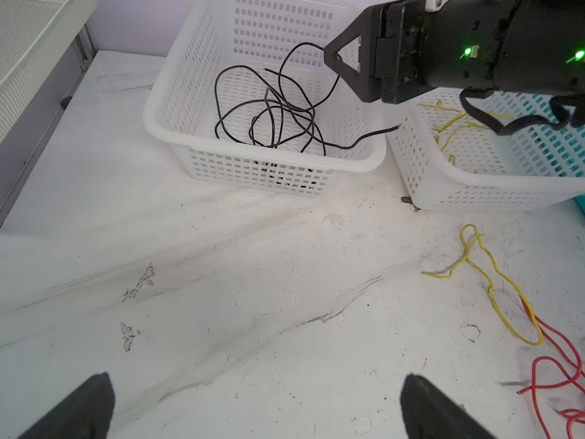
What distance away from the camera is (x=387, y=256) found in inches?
15.25

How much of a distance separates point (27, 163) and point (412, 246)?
0.528 m

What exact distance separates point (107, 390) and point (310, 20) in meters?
0.565

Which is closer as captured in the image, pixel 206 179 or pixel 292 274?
pixel 292 274

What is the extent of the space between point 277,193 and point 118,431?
0.298 meters

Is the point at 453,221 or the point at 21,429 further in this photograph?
the point at 453,221

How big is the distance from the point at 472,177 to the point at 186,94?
351 millimetres

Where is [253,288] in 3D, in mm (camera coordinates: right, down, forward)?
(-45, 74, 331)

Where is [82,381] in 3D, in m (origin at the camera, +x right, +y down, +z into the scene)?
(-0.197, 0.142, 0.251)

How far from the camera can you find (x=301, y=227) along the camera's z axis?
1.269 ft

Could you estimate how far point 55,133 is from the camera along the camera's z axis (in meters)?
0.391

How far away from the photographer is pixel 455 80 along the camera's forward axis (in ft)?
0.768

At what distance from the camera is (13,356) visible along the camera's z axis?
0.817 feet

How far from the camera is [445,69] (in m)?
0.234

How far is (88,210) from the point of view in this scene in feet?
1.118

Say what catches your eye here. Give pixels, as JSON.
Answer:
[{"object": "yellow strand", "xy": [500, 294]}]

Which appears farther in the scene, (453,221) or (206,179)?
(453,221)

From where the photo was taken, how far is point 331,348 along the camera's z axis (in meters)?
0.313
